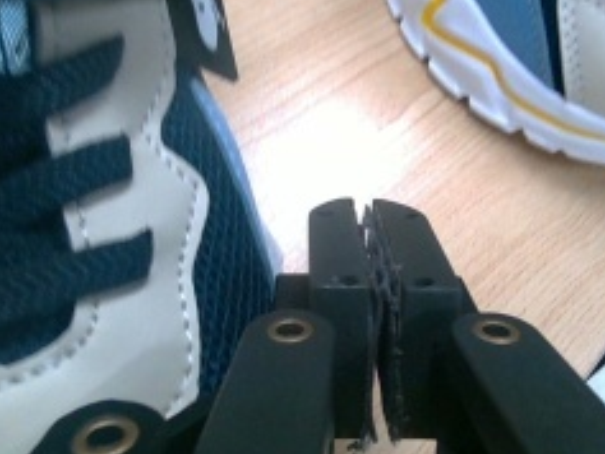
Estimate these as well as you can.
Q1. The point at [425, 386] or the point at [524, 299], farther from camera?
A1. point at [524, 299]

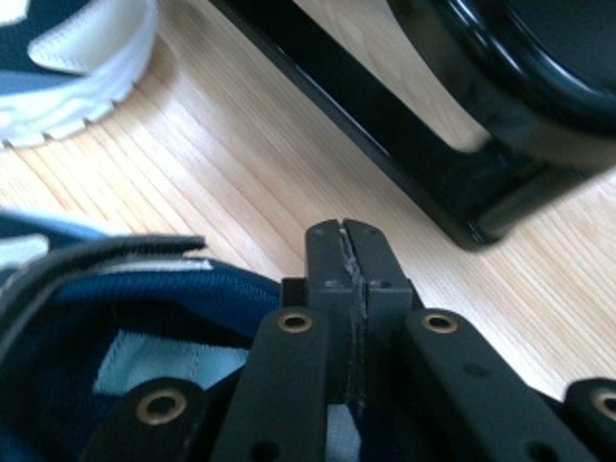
Q2. The point at [503, 187] or the point at [374, 108], farther from camera?
A2. point at [374, 108]

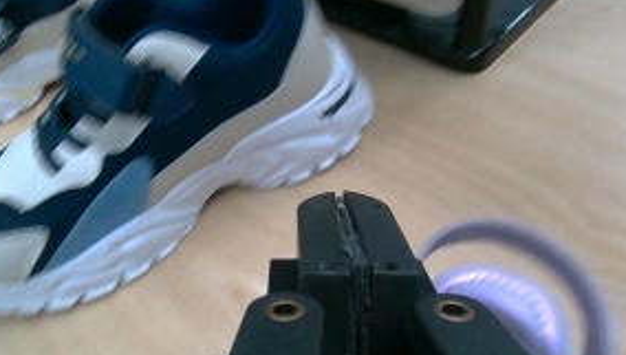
Q3. The purple shoe at pixel [514, 294] or the point at [232, 173], farther from camera?
A3. point at [232, 173]

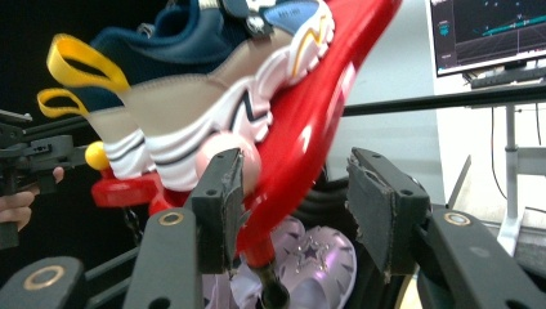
Q4. The point at [363, 26] or the point at [206, 139], farther from camera?
A4. point at [363, 26]

